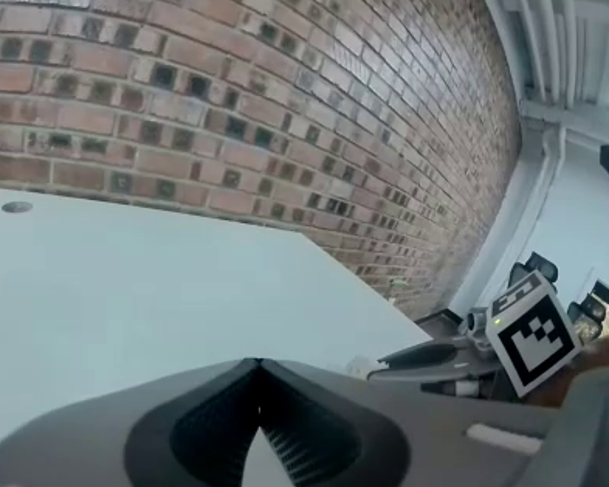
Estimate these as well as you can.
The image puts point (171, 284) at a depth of 26.9 cm.
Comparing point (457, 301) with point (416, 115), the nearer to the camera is point (416, 115).
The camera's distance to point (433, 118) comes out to 93.8 cm.
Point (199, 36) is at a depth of 35.6 cm.
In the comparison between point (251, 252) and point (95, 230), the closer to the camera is point (95, 230).
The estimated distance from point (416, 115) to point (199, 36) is 83.2 cm.
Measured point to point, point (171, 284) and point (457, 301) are 335.7 cm apart.
